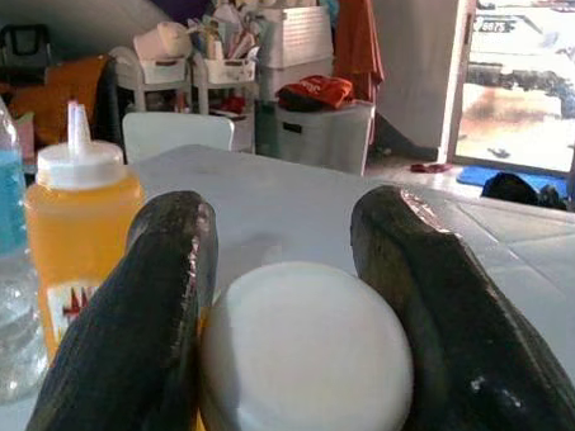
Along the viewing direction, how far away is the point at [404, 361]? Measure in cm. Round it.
7
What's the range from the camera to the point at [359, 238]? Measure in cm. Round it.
9
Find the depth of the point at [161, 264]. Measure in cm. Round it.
7
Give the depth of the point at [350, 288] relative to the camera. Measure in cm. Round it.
7
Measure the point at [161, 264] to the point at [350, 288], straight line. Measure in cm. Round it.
3
